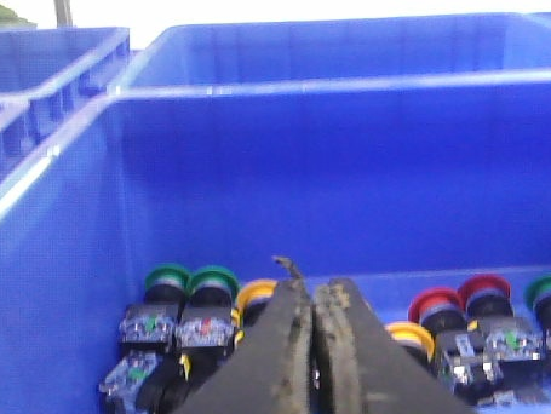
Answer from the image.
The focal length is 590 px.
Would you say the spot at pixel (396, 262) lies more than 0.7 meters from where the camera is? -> No
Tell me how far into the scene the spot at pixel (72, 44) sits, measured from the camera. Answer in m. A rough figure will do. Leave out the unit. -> 0.70
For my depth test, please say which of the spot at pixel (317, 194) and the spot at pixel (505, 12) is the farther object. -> spot at pixel (505, 12)
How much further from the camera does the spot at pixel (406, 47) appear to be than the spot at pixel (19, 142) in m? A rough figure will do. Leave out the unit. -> 0.32
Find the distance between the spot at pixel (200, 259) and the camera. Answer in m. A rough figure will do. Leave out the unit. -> 0.47
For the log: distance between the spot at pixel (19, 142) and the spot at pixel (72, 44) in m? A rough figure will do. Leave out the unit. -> 0.33
